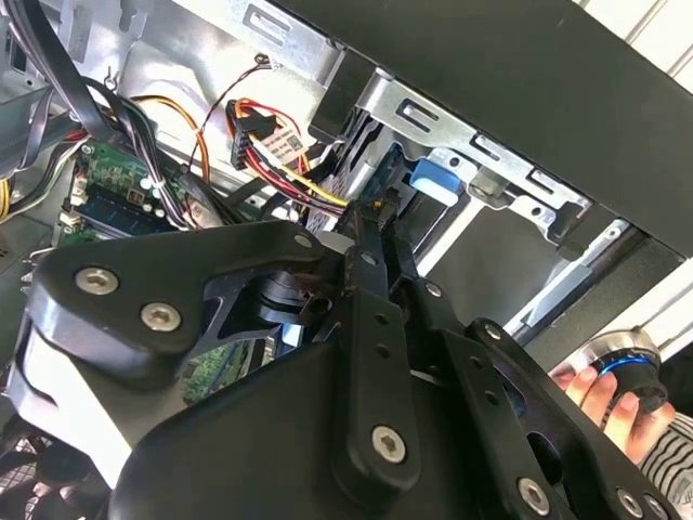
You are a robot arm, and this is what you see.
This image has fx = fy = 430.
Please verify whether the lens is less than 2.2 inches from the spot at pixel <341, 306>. No.
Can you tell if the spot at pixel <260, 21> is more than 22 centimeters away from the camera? No.
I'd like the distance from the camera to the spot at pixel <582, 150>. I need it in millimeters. Roughly 122 millimeters.
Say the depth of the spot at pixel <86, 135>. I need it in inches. Roughly 10.3 inches.
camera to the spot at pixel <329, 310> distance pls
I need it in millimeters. Roughly 111 millimeters.
